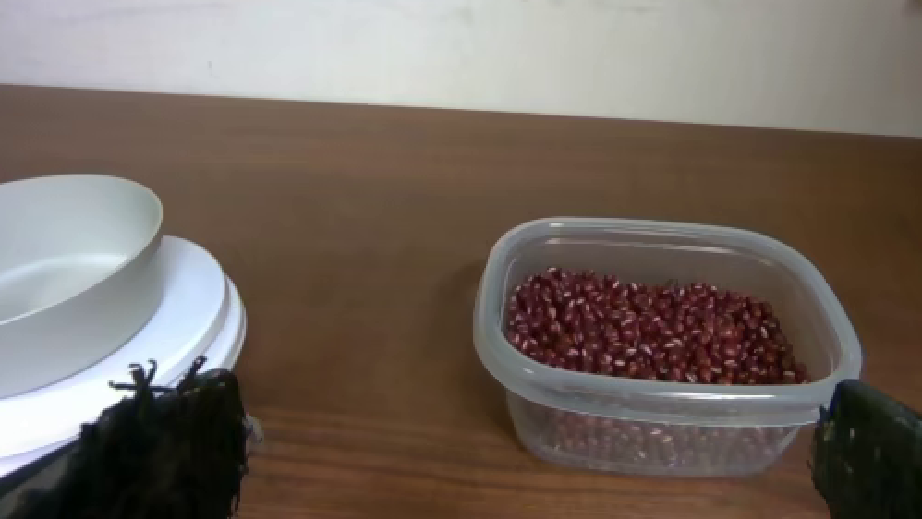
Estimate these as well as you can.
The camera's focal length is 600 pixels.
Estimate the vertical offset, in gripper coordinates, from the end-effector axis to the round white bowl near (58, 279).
9.9cm down.
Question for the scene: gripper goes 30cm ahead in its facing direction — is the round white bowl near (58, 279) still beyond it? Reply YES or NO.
NO.
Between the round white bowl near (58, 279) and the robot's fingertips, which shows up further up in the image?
The round white bowl near (58, 279).
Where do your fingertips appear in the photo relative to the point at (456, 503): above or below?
Above.
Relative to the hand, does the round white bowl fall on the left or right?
Left.
